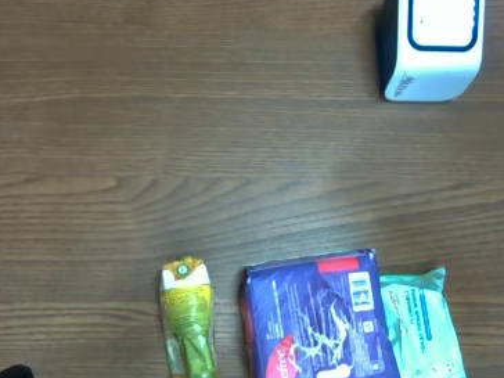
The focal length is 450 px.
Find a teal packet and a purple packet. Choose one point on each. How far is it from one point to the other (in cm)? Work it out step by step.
Teal packet: pixel (423, 335), depth: about 41.5 cm
Purple packet: pixel (321, 353), depth: about 37.6 cm
Offset across the image: about 9.9 cm
Depth offset = 41.5 - 37.6 = 3.9 cm
Total distance = sqrt(offset across the image^2 + depth offset^2) = sqrt(9.9^2 + 3.9^2) = 10.6 cm
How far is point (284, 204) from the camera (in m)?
0.46
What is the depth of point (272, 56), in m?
0.49
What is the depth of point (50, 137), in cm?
44.9
